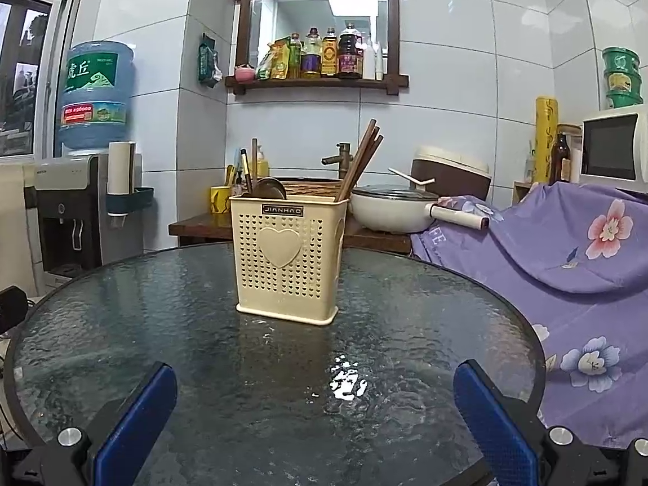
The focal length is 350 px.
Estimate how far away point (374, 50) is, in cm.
120.5
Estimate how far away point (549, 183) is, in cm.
101.7
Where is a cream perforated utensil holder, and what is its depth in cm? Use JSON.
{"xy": [287, 243], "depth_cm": 42.0}
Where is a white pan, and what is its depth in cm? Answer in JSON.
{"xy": [381, 208], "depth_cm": 99.6}
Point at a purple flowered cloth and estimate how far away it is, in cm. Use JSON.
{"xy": [562, 256], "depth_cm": 73.8}
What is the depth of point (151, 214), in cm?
118.6
